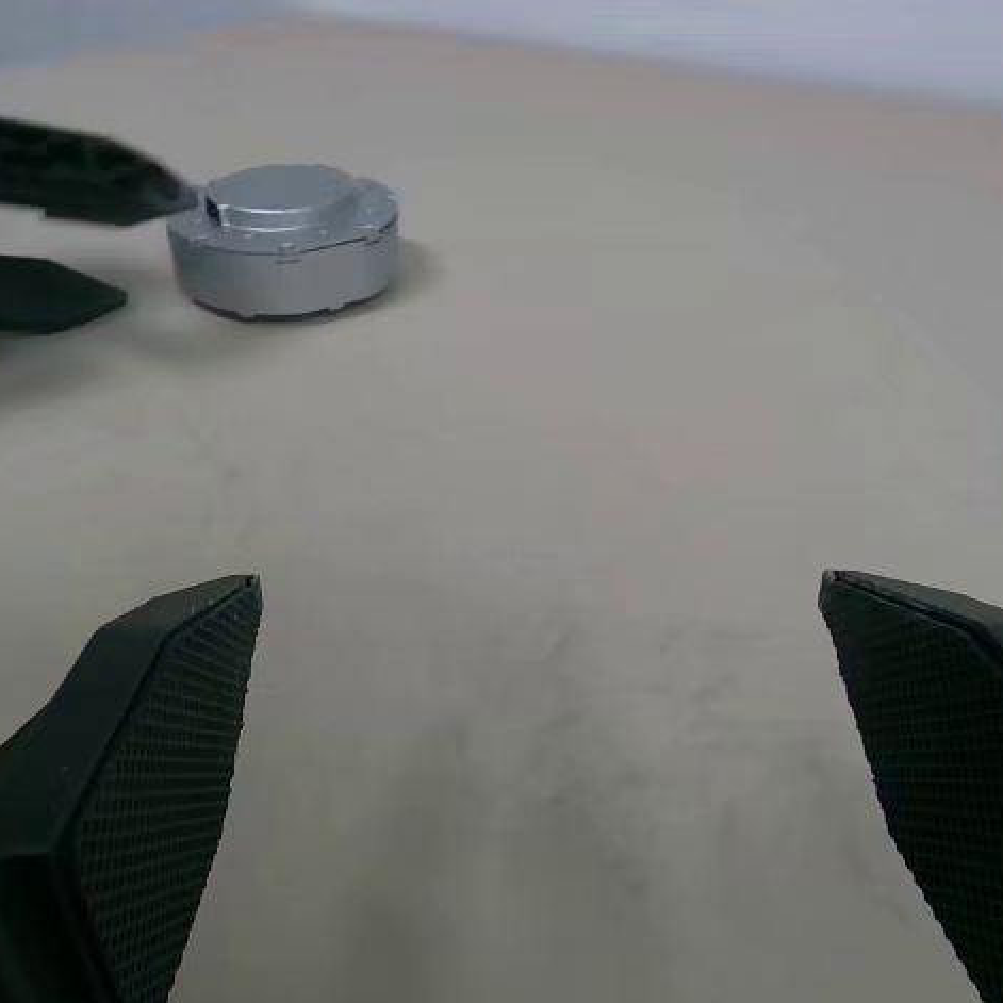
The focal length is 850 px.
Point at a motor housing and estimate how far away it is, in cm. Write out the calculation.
Position in the image: (286, 275)
Opposite edges: (169, 241), (397, 241)
Apparent span = 397 − 169 = 228 px
Actual span ≈ 8.7 cm
Distance from the camera = focal length × actual span / apparent span = 850 × 8.7 / 228 = 32.4 cm
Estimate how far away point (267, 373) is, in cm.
29.2
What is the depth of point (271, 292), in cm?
31.6
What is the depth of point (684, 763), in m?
0.172
